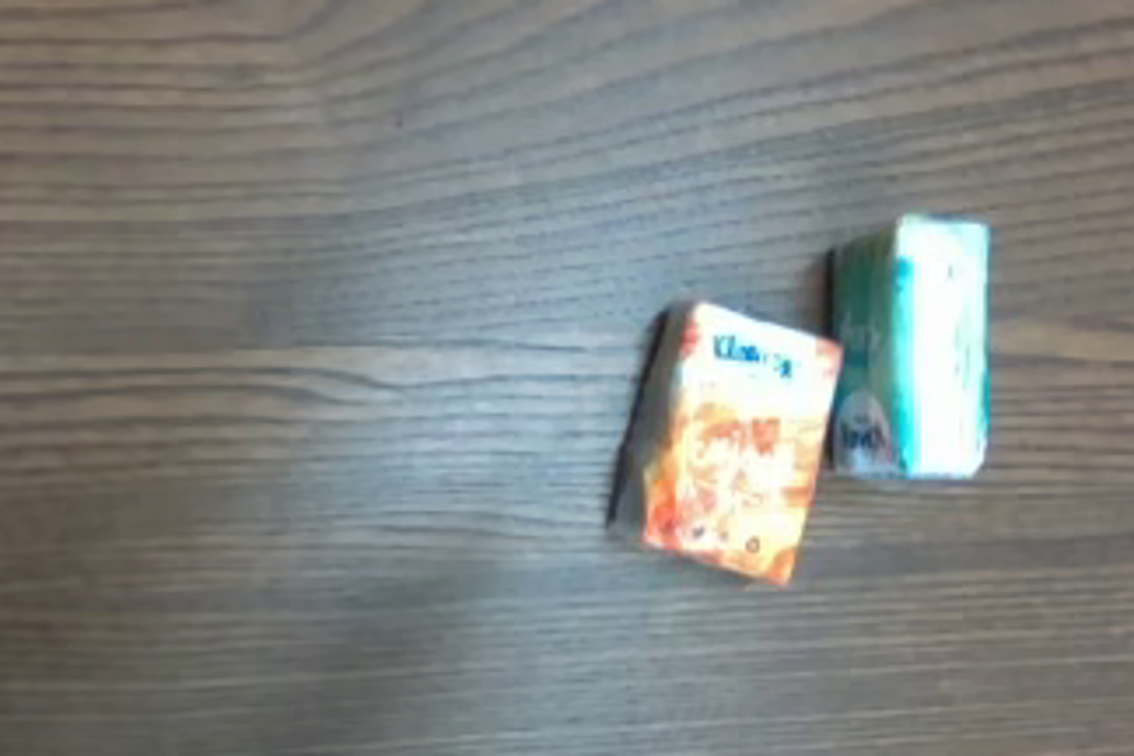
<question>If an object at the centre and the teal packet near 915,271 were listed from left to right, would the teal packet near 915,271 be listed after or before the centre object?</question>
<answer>after</answer>
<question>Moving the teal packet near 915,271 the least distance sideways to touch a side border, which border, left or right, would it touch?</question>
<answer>right</answer>
